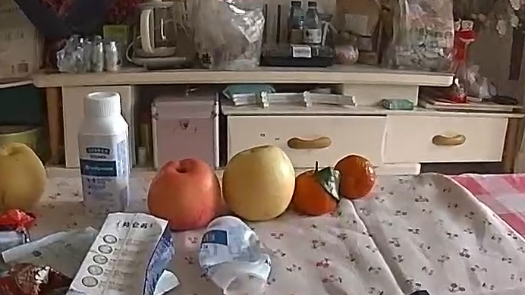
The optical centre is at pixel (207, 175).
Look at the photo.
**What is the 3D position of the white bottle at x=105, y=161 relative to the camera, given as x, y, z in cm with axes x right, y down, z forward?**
(-11.4, -0.8, 49.1)

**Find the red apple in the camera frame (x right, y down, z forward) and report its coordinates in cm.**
(-2.7, 2.3, 46.5)

